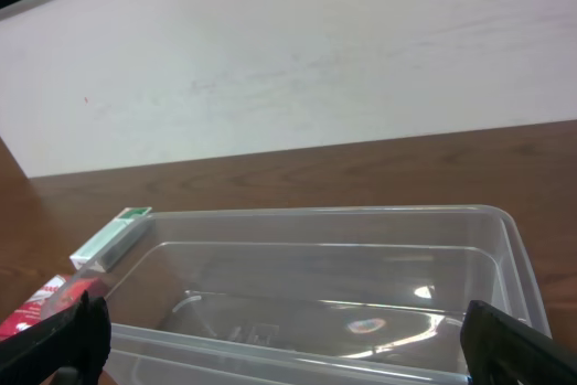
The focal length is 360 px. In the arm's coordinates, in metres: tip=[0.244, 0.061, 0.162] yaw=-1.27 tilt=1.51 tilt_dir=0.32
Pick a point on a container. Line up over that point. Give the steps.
Container: at (274, 302)
Spot straight below the gripper: below the picture
Error right in the picture ~ -0.062 m
Error up in the picture ~ 0.185 m
Picture right, in the arm's axes = (cos(yaw), sin(yaw)) = (cos(-1.27), sin(-1.27)) = (0.296, -0.955)
Picture up, in the arm's axes = (-sin(yaw), cos(yaw)) = (0.955, 0.296)
Move = error right * picture right + error up * picture up = -0.062 * (0.296, -0.955) + 0.185 * (0.955, 0.296) = (0.158, 0.114) m
Goal = tip + move = (0.244, 0.061) + (0.158, 0.114) = (0.402, 0.175) m
Distance to move = sqrt(0.158**2 + 0.114**2) = 0.195 m
Lined up to begin with (within 0.02 m)? 0.195 >= 0.02, so no
